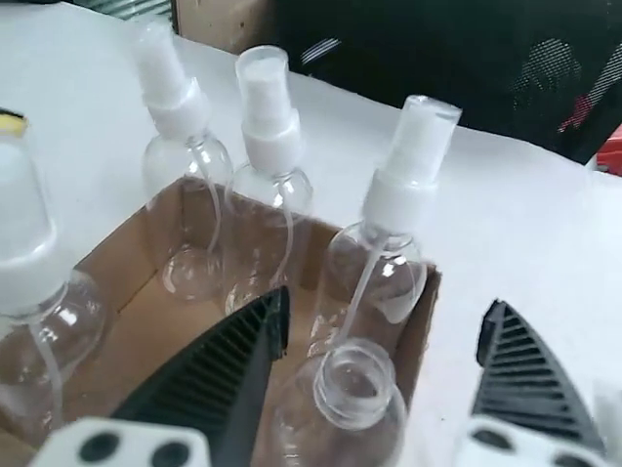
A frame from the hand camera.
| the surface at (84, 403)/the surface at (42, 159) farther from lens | the surface at (42, 159) |
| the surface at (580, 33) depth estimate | 462 mm |
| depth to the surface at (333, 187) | 368 mm |
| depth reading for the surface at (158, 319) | 256 mm |
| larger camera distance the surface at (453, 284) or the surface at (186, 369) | the surface at (453, 284) |
